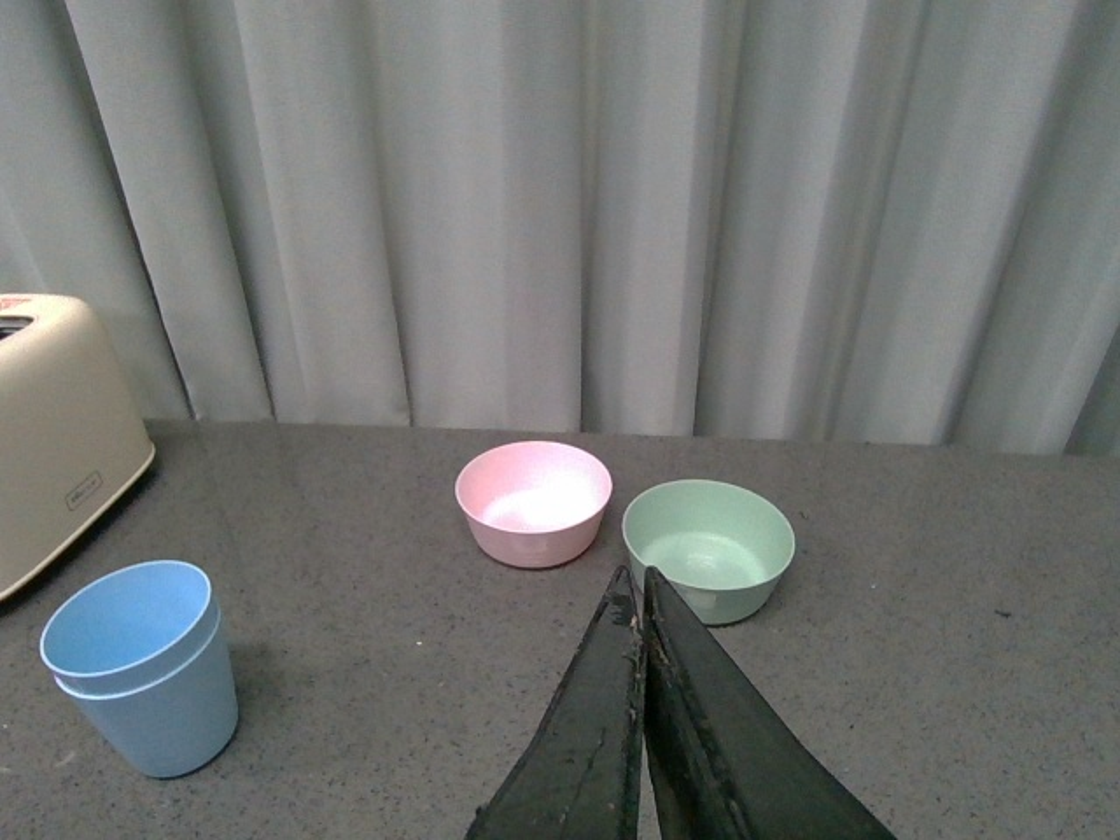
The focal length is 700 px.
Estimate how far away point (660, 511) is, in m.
0.532
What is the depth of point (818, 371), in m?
0.680
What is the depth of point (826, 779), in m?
0.063
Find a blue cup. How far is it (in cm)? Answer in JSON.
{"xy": [177, 704], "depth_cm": 34.2}
